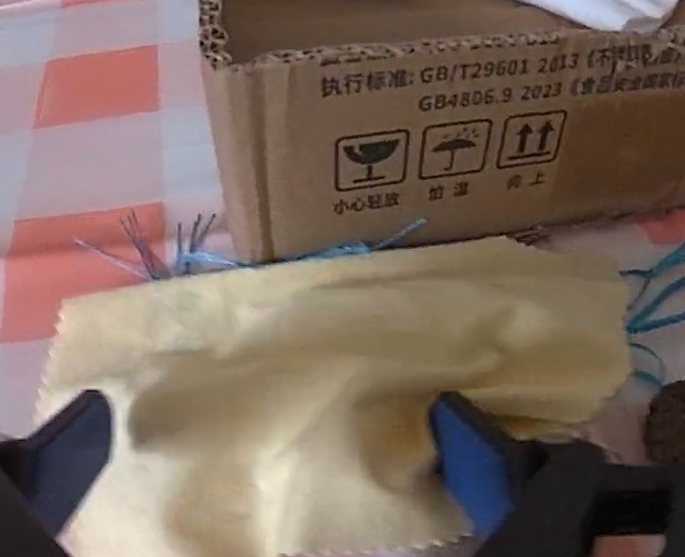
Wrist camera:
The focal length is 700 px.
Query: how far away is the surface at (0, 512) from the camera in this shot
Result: 2.9 inches
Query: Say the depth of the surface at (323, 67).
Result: 6.3 inches
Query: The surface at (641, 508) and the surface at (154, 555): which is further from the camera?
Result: The surface at (154, 555)
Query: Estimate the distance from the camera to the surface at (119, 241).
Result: 8.9 inches
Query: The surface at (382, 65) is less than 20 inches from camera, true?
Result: Yes
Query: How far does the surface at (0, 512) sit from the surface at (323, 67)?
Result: 4.8 inches
